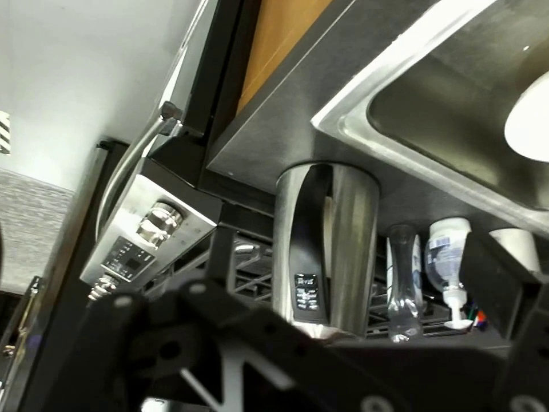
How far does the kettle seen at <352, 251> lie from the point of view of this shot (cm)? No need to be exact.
About 53 cm.

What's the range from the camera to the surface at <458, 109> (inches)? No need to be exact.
About 23 in.

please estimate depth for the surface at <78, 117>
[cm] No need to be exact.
About 214 cm.

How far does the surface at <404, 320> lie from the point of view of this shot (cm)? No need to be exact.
About 65 cm.

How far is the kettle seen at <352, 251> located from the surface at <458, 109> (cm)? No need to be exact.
About 25 cm.

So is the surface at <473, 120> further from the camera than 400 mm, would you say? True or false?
True.

